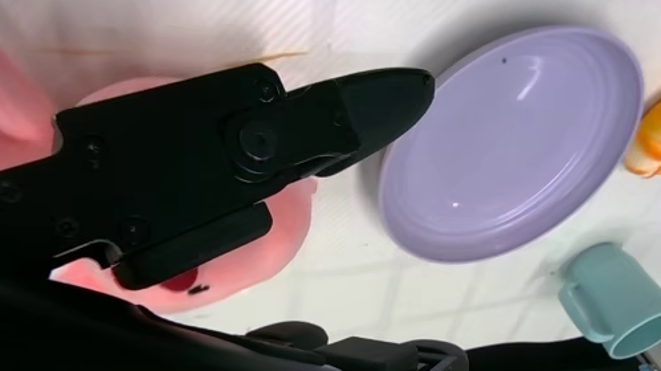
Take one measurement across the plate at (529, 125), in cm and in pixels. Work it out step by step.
Real size ≈ 19.4 cm
Edges: (404, 247), (614, 37)
Size in the image = √((614 − 404)² + (247 − 37)²) = 297 px
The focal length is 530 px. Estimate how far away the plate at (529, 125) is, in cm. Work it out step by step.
Depth = focal length × real size / size in the image = 530 × 19.4 / 297 = 34.6 cm
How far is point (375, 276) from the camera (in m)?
0.445
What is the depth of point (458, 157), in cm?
37.3
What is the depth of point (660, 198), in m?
0.502
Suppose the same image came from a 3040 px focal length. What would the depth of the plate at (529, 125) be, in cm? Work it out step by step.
Depth = focal length × real size / size in the image = 3040 × 19.4 / 297 = 198.6 cm
